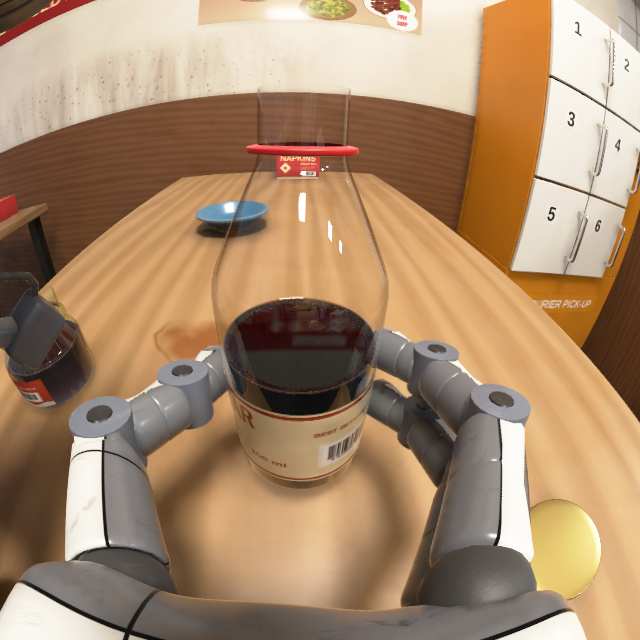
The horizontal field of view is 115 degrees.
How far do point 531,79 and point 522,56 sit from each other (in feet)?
0.308

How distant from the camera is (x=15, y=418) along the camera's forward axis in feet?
0.476

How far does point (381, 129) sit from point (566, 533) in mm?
1098

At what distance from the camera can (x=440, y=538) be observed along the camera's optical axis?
0.041 metres

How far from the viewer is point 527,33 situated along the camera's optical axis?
0.503 meters

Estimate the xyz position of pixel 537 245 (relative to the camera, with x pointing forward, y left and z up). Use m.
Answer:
(0.796, -0.662, 0.227)

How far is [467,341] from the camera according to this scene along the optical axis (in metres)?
0.242

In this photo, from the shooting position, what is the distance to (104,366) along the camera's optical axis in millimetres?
199

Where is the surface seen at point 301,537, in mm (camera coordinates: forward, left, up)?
(120, 8, -98)

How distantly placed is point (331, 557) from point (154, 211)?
2.021 feet

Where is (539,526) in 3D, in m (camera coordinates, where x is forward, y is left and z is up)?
(0.102, -0.103, -0.097)

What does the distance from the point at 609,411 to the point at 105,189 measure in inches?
53.01

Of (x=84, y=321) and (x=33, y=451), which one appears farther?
(x=84, y=321)

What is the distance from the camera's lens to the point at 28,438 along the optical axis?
13.6 centimetres

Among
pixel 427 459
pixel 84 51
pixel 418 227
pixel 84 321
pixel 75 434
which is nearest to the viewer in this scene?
pixel 75 434

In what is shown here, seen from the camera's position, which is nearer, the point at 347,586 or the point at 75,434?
the point at 75,434

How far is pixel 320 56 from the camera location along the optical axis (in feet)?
2.490

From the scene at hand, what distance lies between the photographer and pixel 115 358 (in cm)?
20.7

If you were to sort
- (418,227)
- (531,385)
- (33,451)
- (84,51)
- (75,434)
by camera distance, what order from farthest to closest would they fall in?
(84,51), (418,227), (531,385), (33,451), (75,434)

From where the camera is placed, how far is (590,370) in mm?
211

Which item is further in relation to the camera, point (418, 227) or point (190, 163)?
point (190, 163)

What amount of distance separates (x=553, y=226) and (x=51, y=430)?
113.6 centimetres

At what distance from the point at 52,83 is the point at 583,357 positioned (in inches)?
60.60
